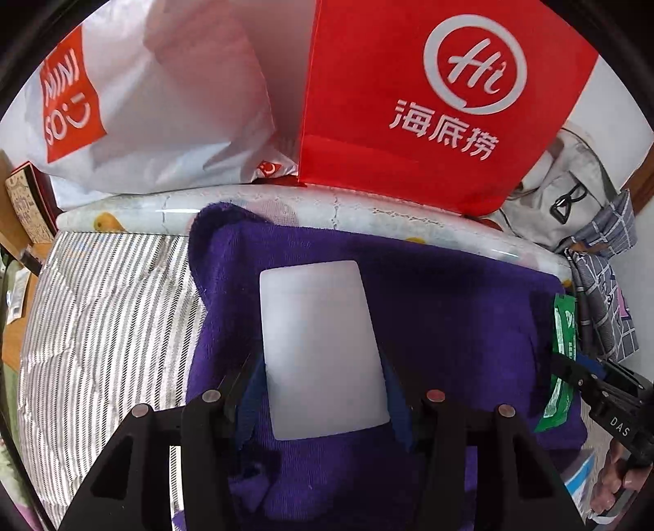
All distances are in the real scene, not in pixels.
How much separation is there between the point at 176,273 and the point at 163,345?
0.055 meters

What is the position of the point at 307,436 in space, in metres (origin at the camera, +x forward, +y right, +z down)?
(0.090, -0.007, 0.064)

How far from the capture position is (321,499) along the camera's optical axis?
11.1 cm

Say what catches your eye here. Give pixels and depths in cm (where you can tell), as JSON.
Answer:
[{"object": "green sachet", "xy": [567, 328]}, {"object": "white Miniso plastic bag", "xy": [142, 102]}, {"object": "red paper bag", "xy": [441, 102], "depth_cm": 13.2}, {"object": "wooden nightstand", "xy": [16, 228]}, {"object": "rolled patterned mat", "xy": [306, 208], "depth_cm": 16.2}, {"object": "white soft pack", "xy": [321, 347], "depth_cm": 10.3}]

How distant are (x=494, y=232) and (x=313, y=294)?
18.8 centimetres

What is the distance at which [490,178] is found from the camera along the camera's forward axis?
18.7cm

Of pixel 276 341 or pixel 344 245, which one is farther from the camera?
pixel 344 245

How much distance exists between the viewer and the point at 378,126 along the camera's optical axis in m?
0.163

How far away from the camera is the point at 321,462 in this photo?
0.123 metres

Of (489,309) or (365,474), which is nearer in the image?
(365,474)

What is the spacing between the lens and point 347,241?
0.157 meters

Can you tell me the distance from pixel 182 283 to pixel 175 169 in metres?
0.084

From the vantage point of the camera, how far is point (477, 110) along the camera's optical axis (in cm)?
13.0

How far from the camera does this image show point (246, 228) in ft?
0.473

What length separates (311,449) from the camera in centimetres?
12.6

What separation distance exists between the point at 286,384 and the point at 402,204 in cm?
15.5

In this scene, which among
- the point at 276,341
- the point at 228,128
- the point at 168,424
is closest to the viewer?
the point at 168,424

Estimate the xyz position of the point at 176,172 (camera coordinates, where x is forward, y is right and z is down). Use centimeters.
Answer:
(14.5, -10.6, -7.9)
